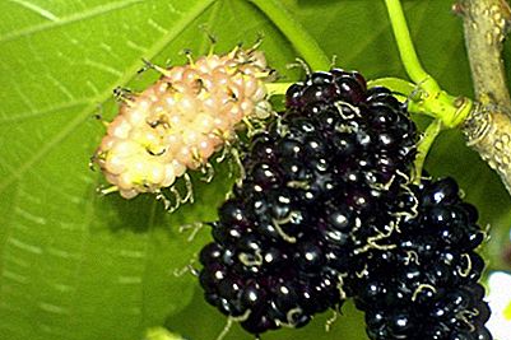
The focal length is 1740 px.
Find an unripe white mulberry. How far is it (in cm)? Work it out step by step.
Position in the image: (182, 121)
Endpoints: (106, 176), (265, 60)
Size in the image = √((265 − 106)² + (176 − 60)²) = 197 px
True size ≈ 2.0 cm
Distance from the camera = focal length × true size / size in the image = 1740 × 2.0 / 197 = 17.7 cm
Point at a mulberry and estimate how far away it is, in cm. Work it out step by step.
Position in the image: (309, 201)
Endpoints: (240, 318), (375, 89)
Size in the image = √((375 − 240)² + (318 − 89)²) = 266 px
True size ≈ 2.5 cm
Distance from the camera = focal length × true size / size in the image = 1740 × 2.5 / 266 = 16.4 cm
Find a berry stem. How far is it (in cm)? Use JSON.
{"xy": [426, 148], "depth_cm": 17.2}
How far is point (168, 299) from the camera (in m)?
0.221
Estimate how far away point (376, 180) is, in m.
0.164
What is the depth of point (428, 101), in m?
0.170
